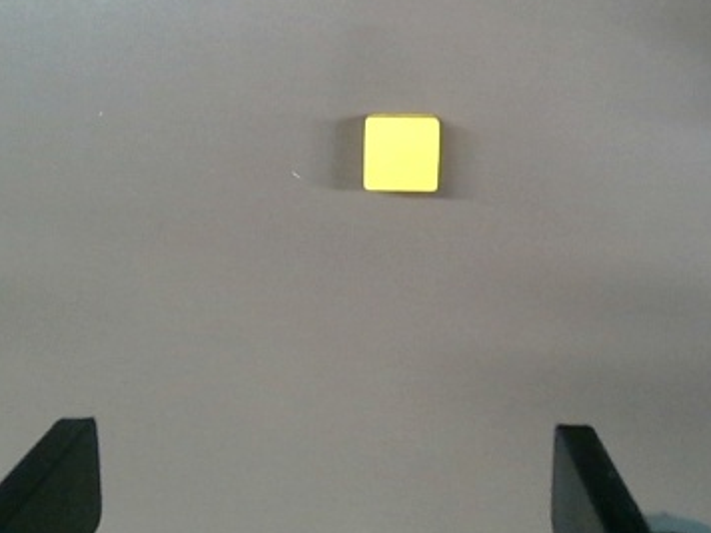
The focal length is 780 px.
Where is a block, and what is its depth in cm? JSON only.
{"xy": [404, 140], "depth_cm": 51.7}
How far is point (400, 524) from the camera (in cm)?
59.8
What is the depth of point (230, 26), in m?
0.558
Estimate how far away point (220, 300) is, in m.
0.580
